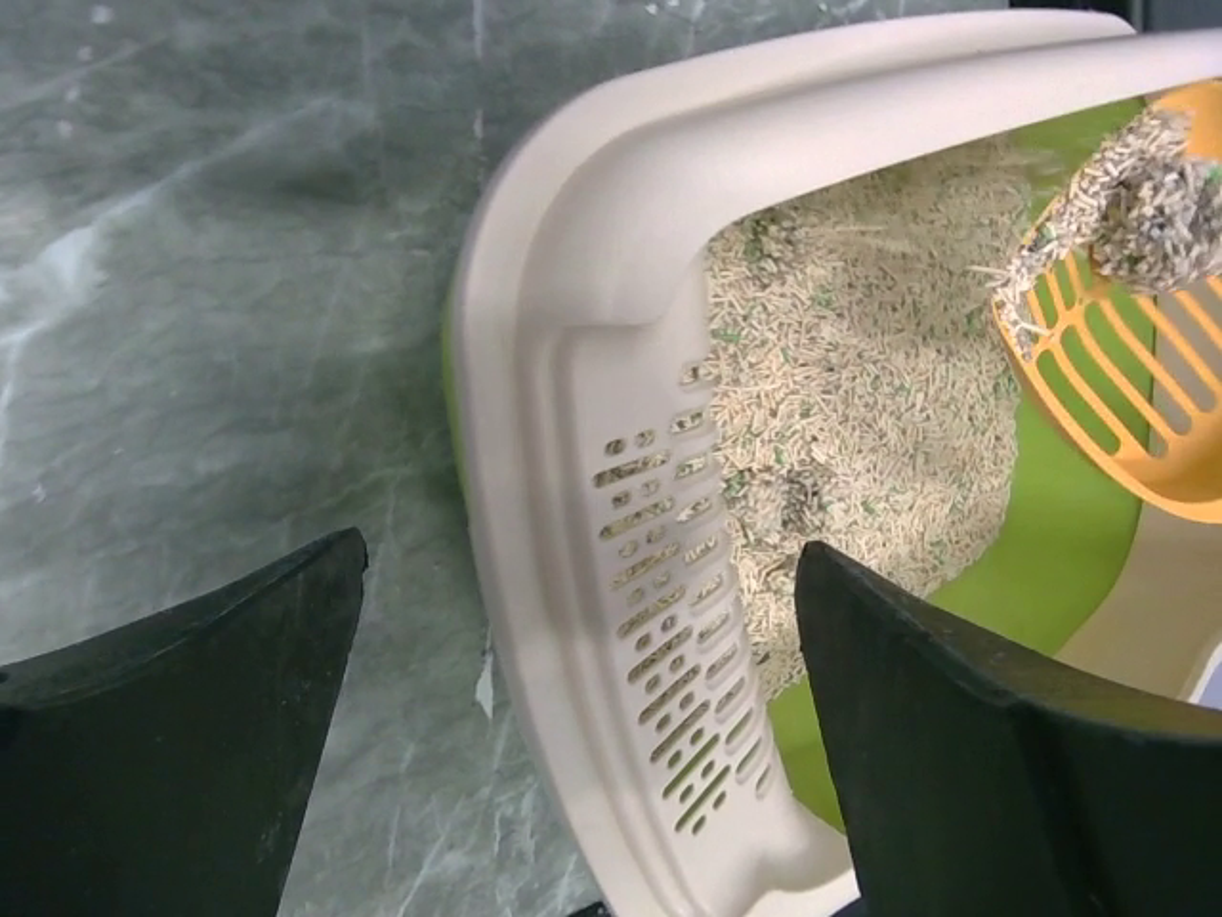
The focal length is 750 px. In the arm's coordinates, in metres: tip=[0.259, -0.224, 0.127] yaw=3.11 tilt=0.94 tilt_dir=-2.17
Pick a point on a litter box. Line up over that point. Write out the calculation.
Litter box: at (694, 797)
Spot straight below the gripper: (510, 525)
Gap right in the image ≈ 0.056 m
Gap up in the image ≈ -0.084 m
Image right, in the arm's axes = (cos(yaw), sin(yaw)) = (cos(3.11), sin(3.11)) = (-1.000, 0.032)
Image up, in the arm's axes = (-sin(yaw), cos(yaw)) = (-0.032, -1.000)
Move = gap right × image right + gap up × image up = 0.056 × (-1.000, 0.032) + (-0.084) × (-0.032, -1.000) = (-0.053, 0.086) m
Target = tip + move = (0.259, -0.224) + (-0.053, 0.086) = (0.206, -0.138) m
Distance to move = √((-0.053)² + 0.086²) = 0.101 m
Lined up already (within 0.02 m)? 0.101 ≥ 0.02, so no
